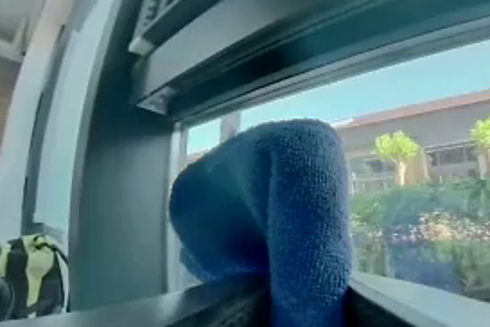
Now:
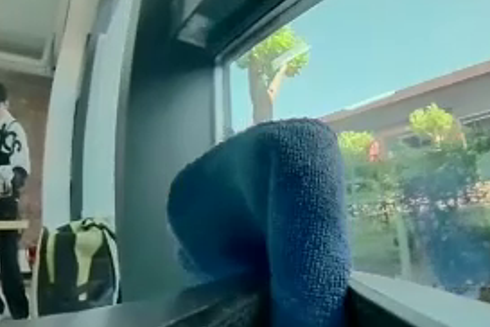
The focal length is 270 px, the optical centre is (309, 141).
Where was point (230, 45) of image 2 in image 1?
[191, 116]
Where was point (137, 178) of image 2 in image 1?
[92, 249]
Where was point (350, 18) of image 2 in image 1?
hidden
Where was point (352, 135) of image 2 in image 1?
hidden
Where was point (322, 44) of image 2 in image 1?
hidden
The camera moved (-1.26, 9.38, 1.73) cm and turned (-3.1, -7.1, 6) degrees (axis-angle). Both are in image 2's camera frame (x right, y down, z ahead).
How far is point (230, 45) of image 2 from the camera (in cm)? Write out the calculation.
Match in image 1: (191, 116)
Lens distortion: too large to triangulate
Depth ≈ 36.4 cm
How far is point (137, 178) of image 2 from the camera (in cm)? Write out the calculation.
Match in image 1: (92, 249)
Lens distortion: too large to triangulate
Depth ≈ 27.2 cm
